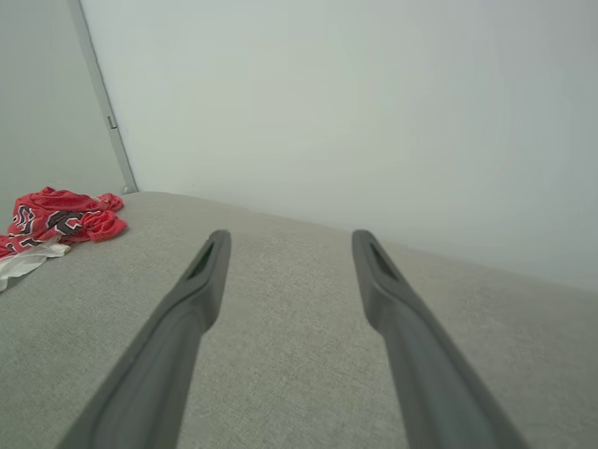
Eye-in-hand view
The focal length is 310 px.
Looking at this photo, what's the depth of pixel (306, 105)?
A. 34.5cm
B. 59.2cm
B
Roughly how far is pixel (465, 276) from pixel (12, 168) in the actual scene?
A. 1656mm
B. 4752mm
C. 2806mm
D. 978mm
D
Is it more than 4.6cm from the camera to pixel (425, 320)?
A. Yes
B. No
A
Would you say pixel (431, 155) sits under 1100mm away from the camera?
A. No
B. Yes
B
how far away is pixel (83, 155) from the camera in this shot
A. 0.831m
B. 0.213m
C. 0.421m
A
